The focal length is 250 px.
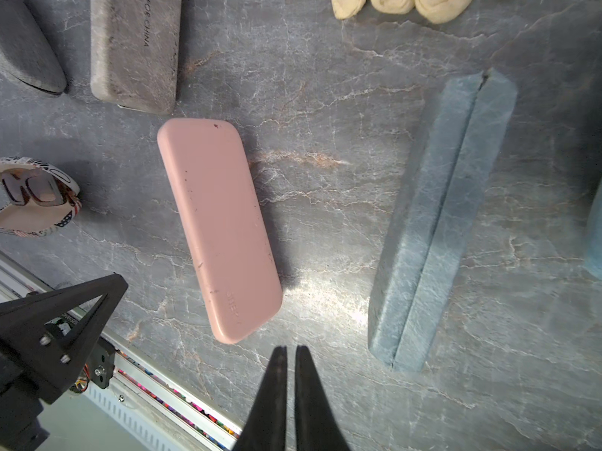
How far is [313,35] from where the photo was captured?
0.205 m

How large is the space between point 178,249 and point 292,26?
0.775ft

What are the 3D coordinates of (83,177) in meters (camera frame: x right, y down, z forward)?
(-0.283, -0.059, 0.311)

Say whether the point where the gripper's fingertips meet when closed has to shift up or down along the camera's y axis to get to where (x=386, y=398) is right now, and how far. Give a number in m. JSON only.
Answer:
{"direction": "down", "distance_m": 0.097}

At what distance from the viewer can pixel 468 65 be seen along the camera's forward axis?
0.180m

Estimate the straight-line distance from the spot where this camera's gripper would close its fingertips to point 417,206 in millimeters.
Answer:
103

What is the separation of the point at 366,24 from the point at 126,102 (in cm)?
19.7

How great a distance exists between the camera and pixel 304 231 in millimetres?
234

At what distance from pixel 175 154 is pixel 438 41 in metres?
0.199

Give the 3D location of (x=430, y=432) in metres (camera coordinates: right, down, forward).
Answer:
(0.112, 0.168, 0.231)

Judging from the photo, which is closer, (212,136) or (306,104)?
(212,136)

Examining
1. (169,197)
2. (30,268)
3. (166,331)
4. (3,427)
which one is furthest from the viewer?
(30,268)

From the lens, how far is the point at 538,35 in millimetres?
167

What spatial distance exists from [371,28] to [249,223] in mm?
169

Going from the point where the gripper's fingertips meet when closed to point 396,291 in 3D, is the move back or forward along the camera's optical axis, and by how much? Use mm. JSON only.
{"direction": "forward", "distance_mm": 59}

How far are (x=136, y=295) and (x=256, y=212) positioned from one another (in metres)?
0.222

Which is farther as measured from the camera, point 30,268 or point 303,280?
point 30,268

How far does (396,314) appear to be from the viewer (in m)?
0.158

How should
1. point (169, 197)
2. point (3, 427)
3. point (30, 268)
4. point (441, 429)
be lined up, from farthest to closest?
point (30, 268)
point (169, 197)
point (441, 429)
point (3, 427)

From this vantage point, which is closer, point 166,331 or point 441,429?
point 441,429

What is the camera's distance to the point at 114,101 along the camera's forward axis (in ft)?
0.618

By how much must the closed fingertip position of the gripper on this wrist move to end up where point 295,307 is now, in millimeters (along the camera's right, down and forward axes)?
(-1, 26, 154)

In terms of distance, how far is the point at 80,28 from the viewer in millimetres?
274

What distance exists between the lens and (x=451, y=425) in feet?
0.738

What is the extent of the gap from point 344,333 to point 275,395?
18.2cm

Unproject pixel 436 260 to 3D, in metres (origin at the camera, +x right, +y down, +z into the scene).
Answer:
(0.074, 0.018, 0.145)

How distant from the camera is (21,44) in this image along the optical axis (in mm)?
260
